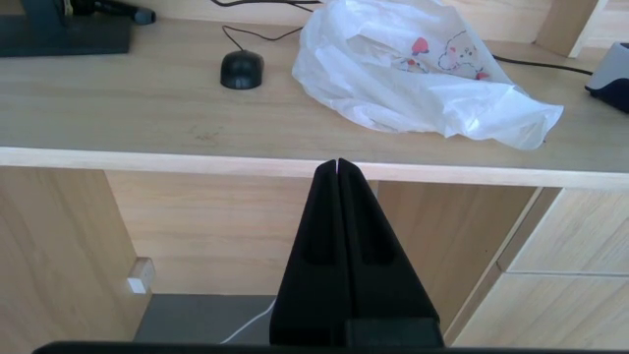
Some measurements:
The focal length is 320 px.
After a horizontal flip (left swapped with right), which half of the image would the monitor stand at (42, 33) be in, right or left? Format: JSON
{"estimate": "right"}
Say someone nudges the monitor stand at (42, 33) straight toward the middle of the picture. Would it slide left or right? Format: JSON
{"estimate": "right"}
